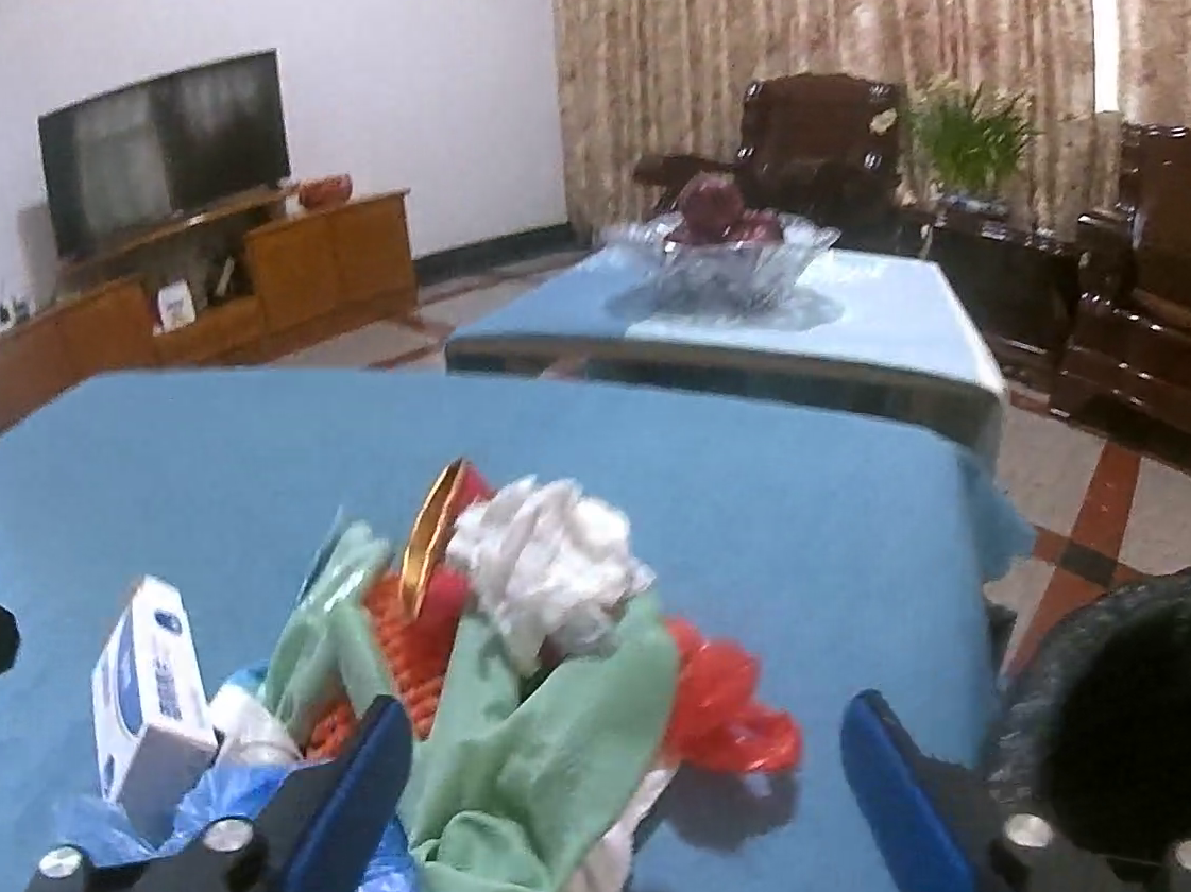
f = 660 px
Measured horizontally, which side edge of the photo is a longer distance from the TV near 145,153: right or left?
right
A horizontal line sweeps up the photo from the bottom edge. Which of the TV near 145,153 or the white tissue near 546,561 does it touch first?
the white tissue
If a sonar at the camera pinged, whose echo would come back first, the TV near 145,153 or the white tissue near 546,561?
the white tissue
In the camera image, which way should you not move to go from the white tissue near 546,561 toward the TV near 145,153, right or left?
right
